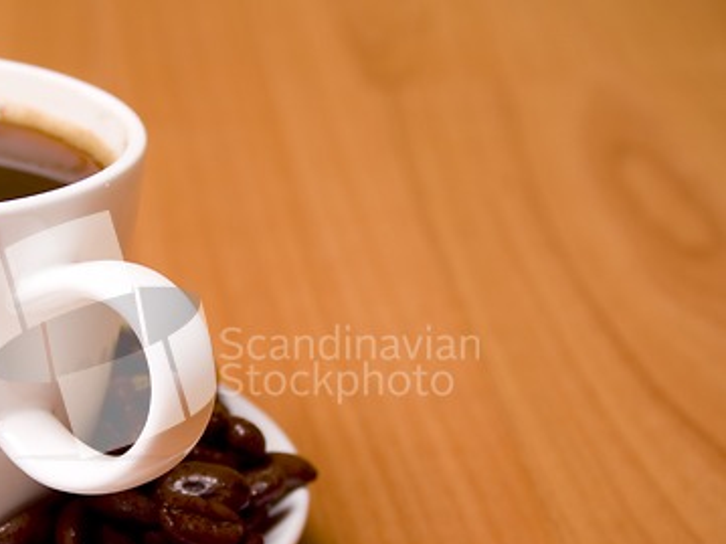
Prompt: Give me the depth of the roasted coffee bean seen at (205, 484).
Response: 0.287 meters

Prompt: Does the gap between the lens and the cup handle exceed 0.2 meters? (Y/N)
Response: Y

Prompt: How far off is the spot at pixel (716, 330) from whoever took this picture?
Response: 0.396 meters

Prompt: distance from camera to the spot at pixel (559, 274)?
Response: 0.418 meters

